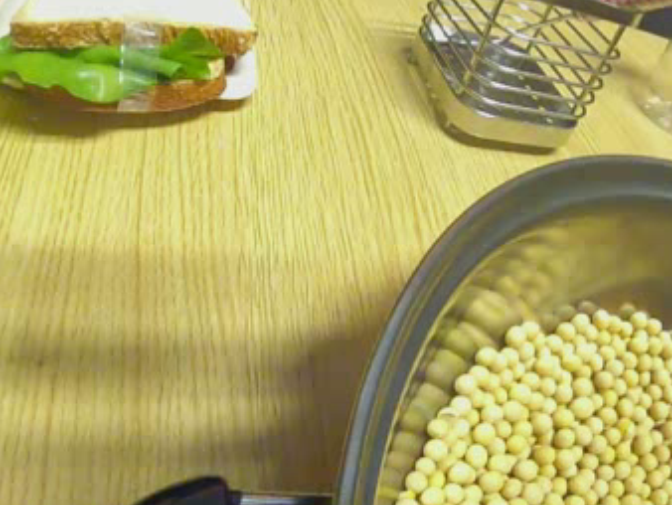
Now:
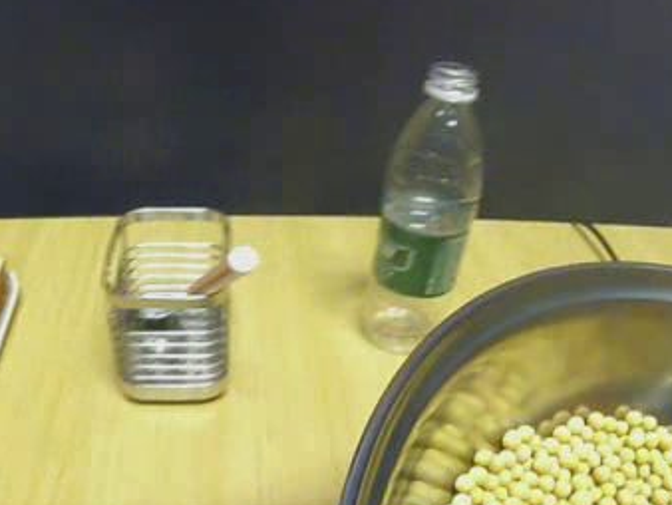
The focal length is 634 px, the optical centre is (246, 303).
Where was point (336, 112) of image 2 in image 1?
out of view
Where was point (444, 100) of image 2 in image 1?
out of view
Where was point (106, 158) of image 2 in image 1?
out of view
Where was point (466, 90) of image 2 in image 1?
out of view
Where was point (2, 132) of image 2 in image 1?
out of view
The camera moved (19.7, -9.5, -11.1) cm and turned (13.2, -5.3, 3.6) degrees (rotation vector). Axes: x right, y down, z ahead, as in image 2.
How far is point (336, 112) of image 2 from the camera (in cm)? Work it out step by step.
In image 1: out of view, so can't triangulate
Depth ≈ 56.7 cm
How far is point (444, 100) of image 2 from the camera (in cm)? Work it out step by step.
In image 1: out of view, so can't triangulate
Depth ≈ 31.9 cm
